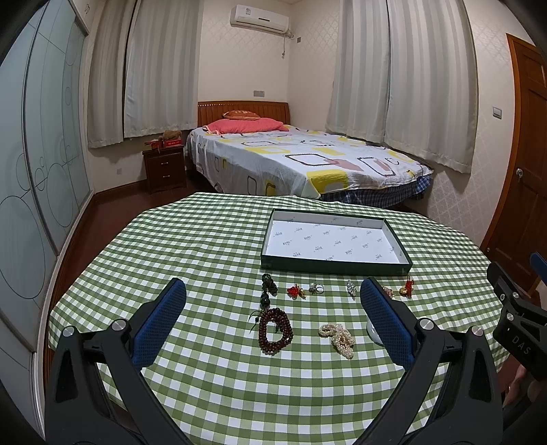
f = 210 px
How far away does point <203, 146> sit from the point where this was shot, in m?
Approximately 1.81 m.

Need the farther of point <195, 72> and point <172, 385> from the camera.
The more distant is point <195, 72>.

Depth order question: does point <232, 336> come after point <384, 139> going away from the camera?
No.

Calculate the distance from point <384, 139> to point <195, 72>. Measure in m.
2.22 m

What is the depth value of point <392, 319>, in m?
That's 0.08 m.

need distance point <203, 146> to point <392, 319>
Measure in m.
About 2.01 m apart.

How far away does point <341, 59> sit from the point where this was shot, in m?
Point <341, 59> sits about 1.73 m away.

What distance is there between point <232, 336> and point <172, 385>, in m?
Roughly 0.12 m in a straight line.

